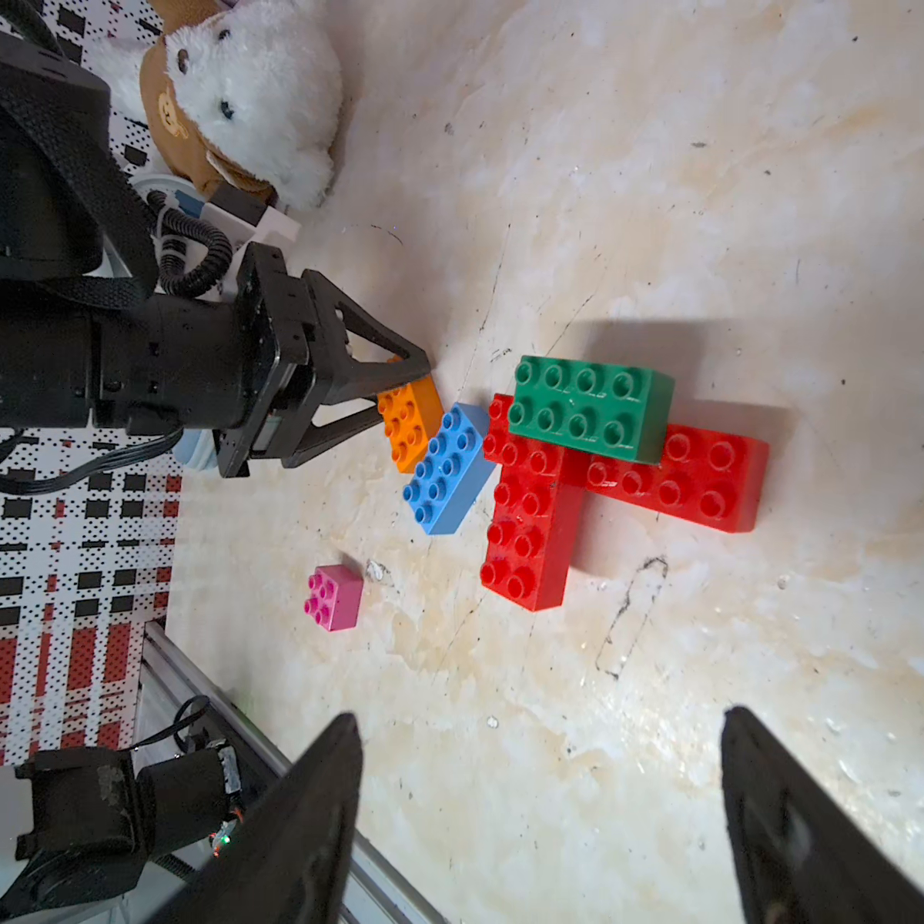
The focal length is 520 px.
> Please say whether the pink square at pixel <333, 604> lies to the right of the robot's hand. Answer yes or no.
no
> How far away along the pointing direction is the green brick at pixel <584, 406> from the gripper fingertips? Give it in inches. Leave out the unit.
4.9
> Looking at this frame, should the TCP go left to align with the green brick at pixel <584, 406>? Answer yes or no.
no
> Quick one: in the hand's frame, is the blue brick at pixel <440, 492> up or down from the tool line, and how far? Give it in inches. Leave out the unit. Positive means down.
2.0
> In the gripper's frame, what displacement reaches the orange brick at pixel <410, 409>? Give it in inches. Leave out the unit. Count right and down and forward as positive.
(-2.9, 1.0, 8.8)
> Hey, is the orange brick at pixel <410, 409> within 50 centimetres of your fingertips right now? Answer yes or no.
yes
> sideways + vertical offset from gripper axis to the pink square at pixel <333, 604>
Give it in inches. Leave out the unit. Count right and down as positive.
(-5.2, 5.8)
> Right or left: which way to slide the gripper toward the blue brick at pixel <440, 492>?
left
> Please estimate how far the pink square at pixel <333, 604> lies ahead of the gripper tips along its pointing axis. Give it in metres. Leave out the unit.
0.200
